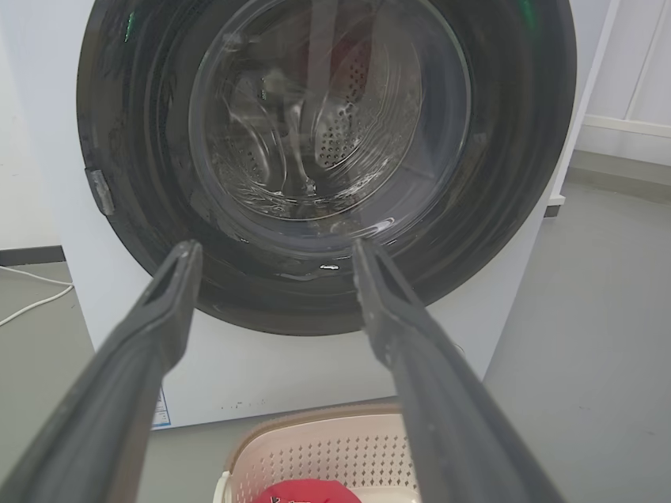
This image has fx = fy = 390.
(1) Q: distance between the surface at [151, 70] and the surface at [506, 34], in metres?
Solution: 0.344
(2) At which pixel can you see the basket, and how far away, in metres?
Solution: [328, 448], 0.531m
